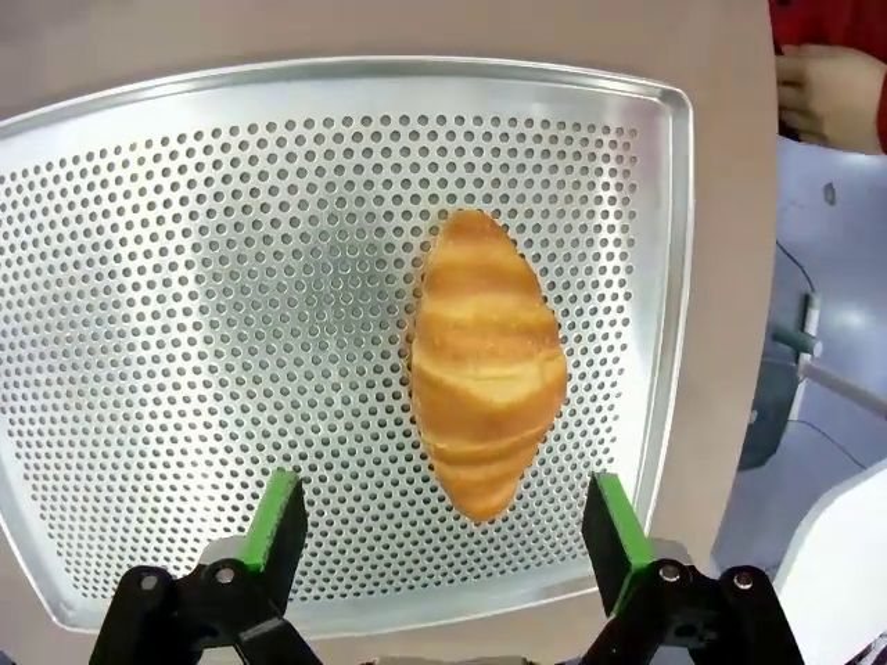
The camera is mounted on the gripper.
What's the grasp width for the croissant in mm? Digits only.
66

Give the depth of the perforated tray relative to the camera. I need it in mm. Digits only.
204

